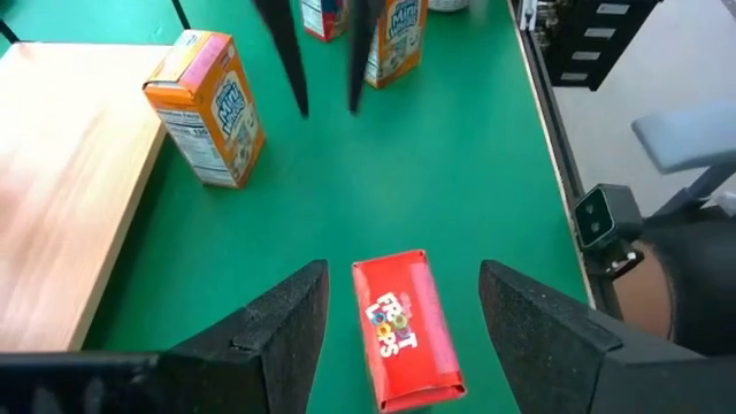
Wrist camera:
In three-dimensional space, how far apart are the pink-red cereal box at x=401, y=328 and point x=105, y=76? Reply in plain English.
The straight-line distance between the pink-red cereal box at x=401, y=328 and point x=105, y=76 is 15.9 inches.
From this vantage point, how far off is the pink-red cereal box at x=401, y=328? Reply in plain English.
The scene depth at the pink-red cereal box at x=401, y=328 is 7.0 inches.
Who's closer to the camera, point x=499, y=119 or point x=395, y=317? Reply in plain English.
Of the two, point x=499, y=119 and point x=395, y=317, the one nearest the camera is point x=395, y=317.
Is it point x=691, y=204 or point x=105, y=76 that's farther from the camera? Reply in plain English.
Between point x=691, y=204 and point x=105, y=76, the greater distance from the camera belongs to point x=691, y=204.
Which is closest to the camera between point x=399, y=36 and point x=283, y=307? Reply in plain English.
Of point x=399, y=36 and point x=283, y=307, nearest the camera position is point x=283, y=307.
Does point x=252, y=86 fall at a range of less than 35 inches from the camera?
Yep.
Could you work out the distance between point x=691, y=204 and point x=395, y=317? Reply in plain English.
Measured in 3D, the distance from point x=691, y=204 to point x=395, y=317 is 29.9 inches.
